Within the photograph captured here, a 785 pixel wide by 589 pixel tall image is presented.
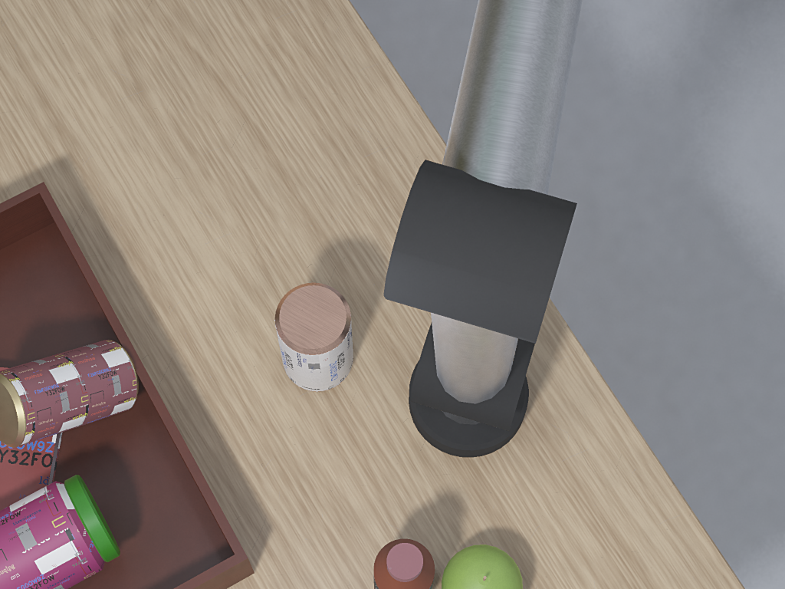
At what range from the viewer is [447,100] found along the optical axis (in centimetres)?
235.5

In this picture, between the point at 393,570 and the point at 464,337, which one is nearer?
the point at 464,337

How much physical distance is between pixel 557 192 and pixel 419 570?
1085mm

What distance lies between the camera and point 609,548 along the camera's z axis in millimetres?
1443

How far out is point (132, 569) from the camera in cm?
143.1

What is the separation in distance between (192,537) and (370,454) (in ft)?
0.584

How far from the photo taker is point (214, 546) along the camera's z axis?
4.719 ft

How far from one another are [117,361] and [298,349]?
16.3 centimetres

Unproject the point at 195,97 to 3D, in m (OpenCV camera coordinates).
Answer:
(-0.196, -0.195, 1.590)

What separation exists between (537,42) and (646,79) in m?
1.453

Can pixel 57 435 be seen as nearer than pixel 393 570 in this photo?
No

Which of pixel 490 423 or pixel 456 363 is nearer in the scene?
pixel 456 363

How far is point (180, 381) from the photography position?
149.3 cm

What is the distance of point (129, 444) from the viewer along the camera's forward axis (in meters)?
1.469

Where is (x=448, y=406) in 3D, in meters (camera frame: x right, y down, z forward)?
(0.048, 0.096, 1.375)

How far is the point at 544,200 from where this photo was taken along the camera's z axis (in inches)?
35.27

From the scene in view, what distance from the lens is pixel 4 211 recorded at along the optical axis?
1.470 m
